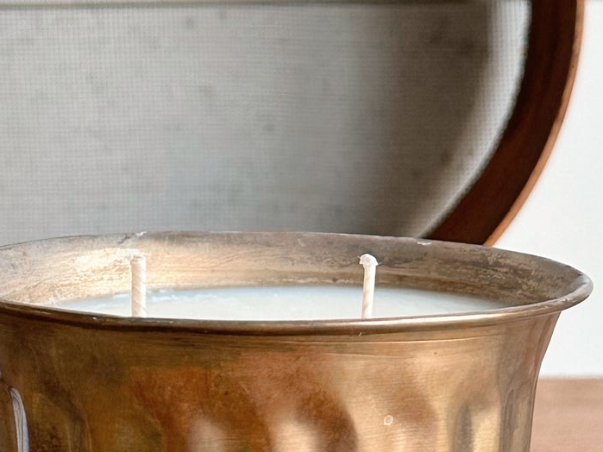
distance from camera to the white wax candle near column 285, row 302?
44.6cm
